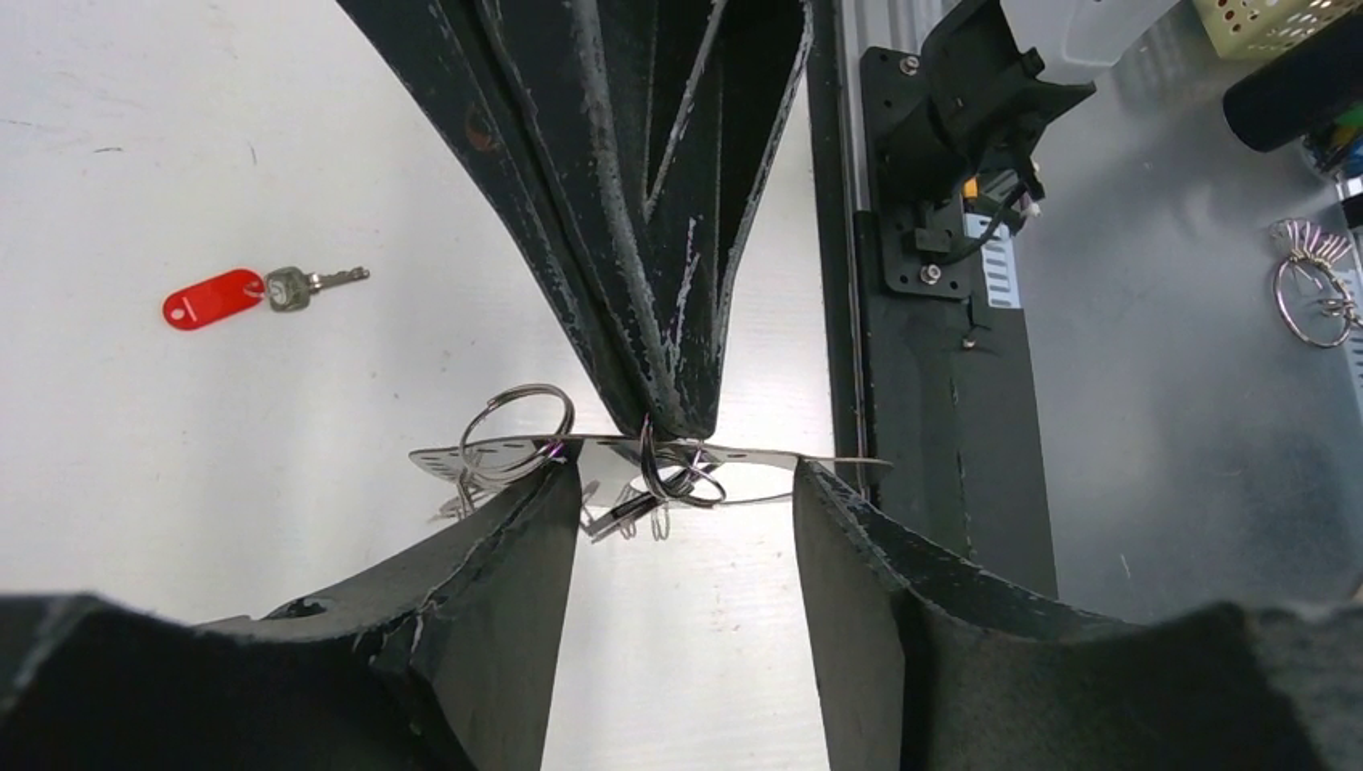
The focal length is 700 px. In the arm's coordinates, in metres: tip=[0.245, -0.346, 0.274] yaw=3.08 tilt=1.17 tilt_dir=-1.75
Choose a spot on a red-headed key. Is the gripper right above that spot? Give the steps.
Red-headed key: at (241, 296)
Spot straight below the gripper: (569, 547)
Gap right in the picture ≈ -0.181 m
Gap up in the picture ≈ 0.126 m
Picture right, in the arm's axes = (cos(yaw), sin(yaw)) = (cos(3.08), sin(3.08)) = (-0.998, 0.062)
Picture up, in the arm's axes = (-sin(yaw), cos(yaw)) = (-0.062, -0.998)
Move = gap right * picture right + gap up * picture up = -0.181 * (-0.998, 0.062) + 0.126 * (-0.062, -0.998) = (0.173, -0.137) m
Goal = tip + move = (0.245, -0.346) + (0.173, -0.137) = (0.418, -0.483) m
Length of the move = sqrt(0.173^2 + (-0.137)^2) = 0.221 m
Lined up (within 0.02 m)? 0.221 >= 0.02, so no
